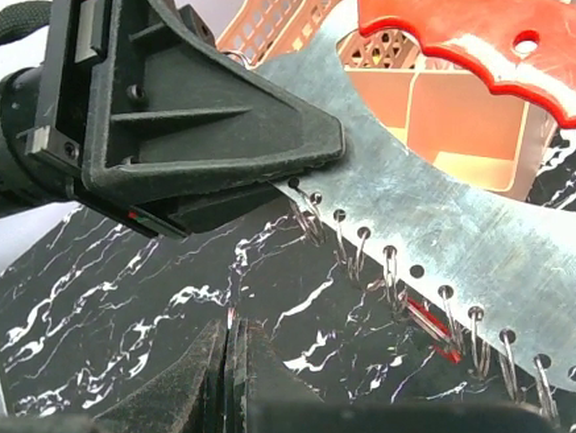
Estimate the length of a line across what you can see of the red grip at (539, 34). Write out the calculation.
Real span ≈ 2.8 cm
Endpoints: (509, 93), (557, 1)
Span in the image = √((557 − 509)² + (93 − 1)²) = 104 px
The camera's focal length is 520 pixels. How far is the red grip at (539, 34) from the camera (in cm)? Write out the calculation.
Distance = focal length × real span ÷ span in the image = 520 × 2.8 ÷ 104 = 14.0 cm
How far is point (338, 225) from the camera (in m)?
0.161
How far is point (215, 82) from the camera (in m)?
0.180
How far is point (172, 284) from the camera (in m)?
0.508
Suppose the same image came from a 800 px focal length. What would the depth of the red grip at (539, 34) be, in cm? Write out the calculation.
Distance = focal length × real span ÷ span in the image = 800 × 2.8 ÷ 104 = 21.5 cm
